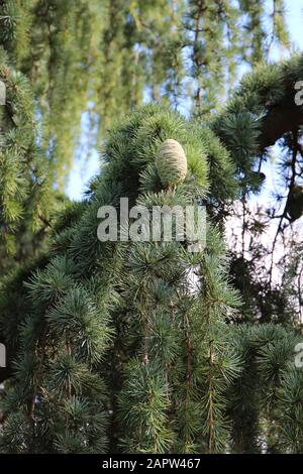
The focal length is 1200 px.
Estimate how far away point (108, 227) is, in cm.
201.2
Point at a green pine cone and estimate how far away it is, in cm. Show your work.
Pixel: (171, 162)
Edge pixels: (170, 139), (172, 185)
Size in the image = √((172 − 170)² + (185 − 139)²) = 46 px
True size ≈ 7.3 cm
Distance from the camera = focal length × true size ÷ size in the image = 1200 × 7.3 ÷ 46 = 190.4 cm
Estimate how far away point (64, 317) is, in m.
1.874
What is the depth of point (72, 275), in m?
1.981
